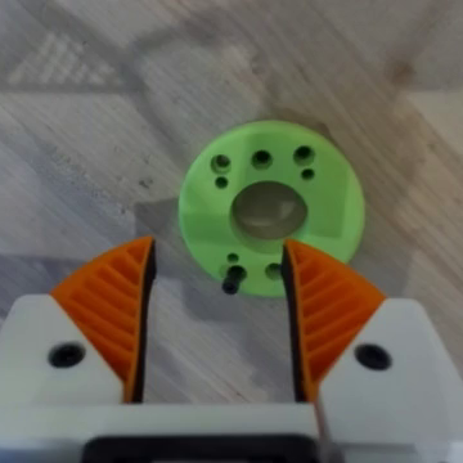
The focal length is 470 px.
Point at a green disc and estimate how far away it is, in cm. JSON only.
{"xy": [270, 190], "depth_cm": 23.5}
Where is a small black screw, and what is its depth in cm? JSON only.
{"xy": [67, 354], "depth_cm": 11.9}
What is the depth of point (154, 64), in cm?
22.1
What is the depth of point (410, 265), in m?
0.24
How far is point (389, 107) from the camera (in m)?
0.21
